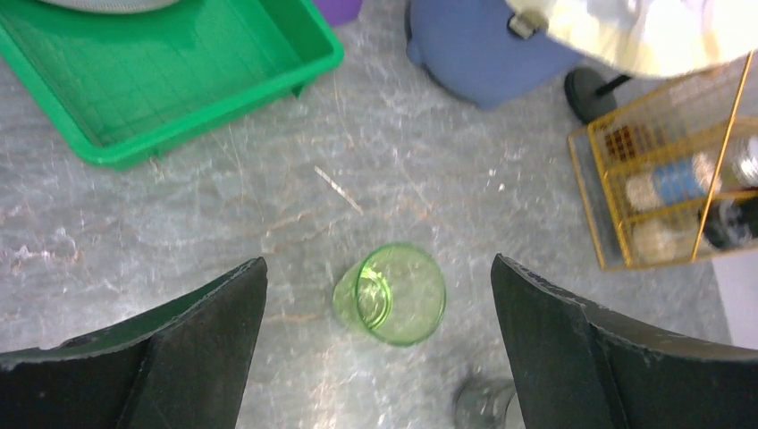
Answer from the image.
Input: Estimate how far the green tray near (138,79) sits to the left or right of the gripper tips. Give it in centimeters. Reply in plain English.
Output: 22.3 centimetres left to line up with the green tray.
Input: Tell me the along-axis distance from the gripper's tips to the green tray. Give it in centimeters. Reply in plain English.
Output: 23.9 centimetres forward.
